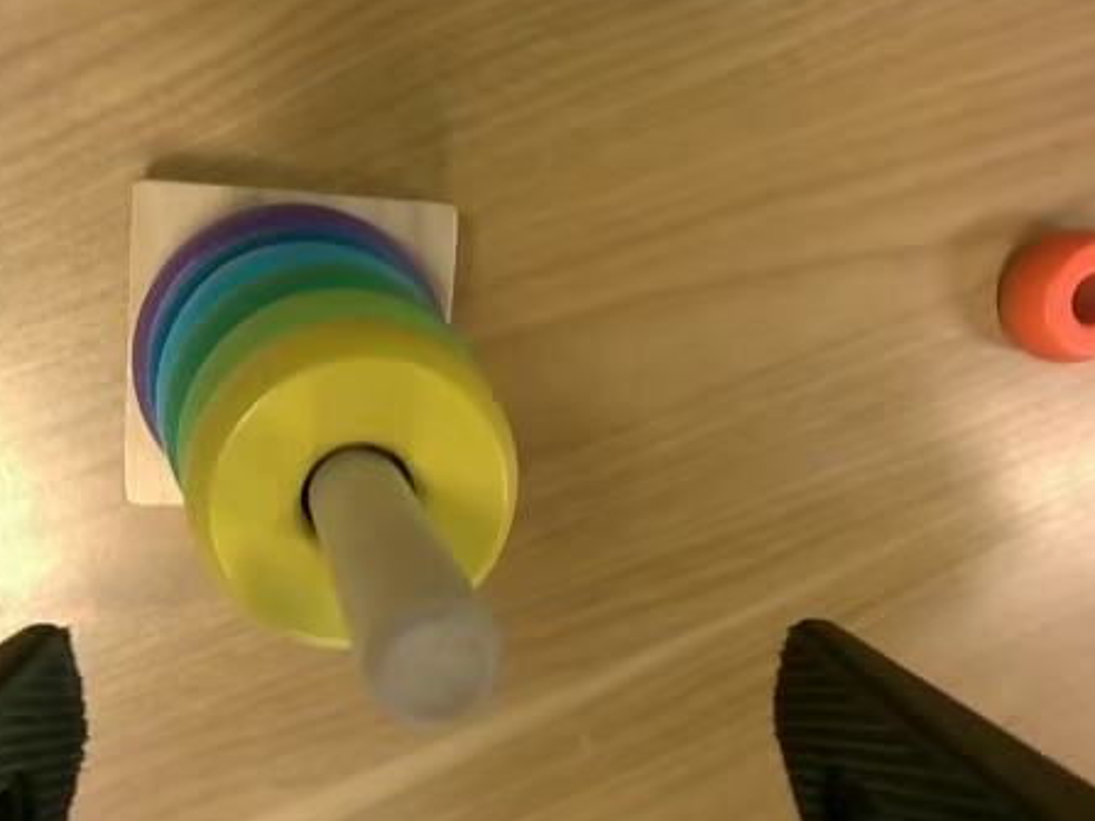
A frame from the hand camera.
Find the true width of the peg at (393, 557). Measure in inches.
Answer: 0.5 inches.
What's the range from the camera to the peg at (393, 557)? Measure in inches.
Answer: 4.3 inches.
